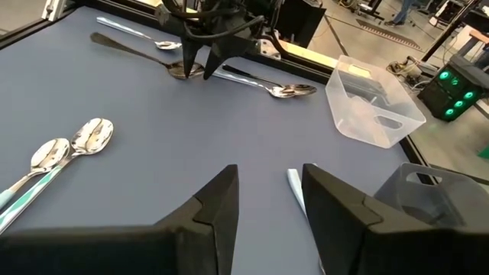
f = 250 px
The fingertips would draw level with the shiny spoon seen at (92,137) after a forward move of 18 centimeters.
In the photo, the shiny spoon seen at (92,137) is found to the left of the gripper.
The silver spoon seen at (53,151) sits 27 centimeters from the gripper's fingertips.
